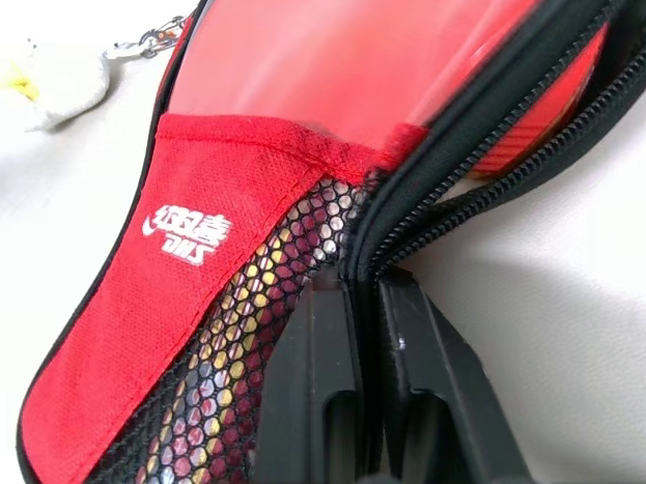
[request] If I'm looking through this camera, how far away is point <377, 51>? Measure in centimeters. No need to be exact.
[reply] 11 cm
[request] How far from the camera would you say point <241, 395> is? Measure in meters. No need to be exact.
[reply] 0.09 m
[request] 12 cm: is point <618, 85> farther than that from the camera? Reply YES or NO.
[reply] NO
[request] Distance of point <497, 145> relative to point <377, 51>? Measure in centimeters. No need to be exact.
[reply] 5 cm
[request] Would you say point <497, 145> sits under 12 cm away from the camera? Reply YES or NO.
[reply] YES
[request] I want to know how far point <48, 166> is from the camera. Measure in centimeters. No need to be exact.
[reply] 28 cm
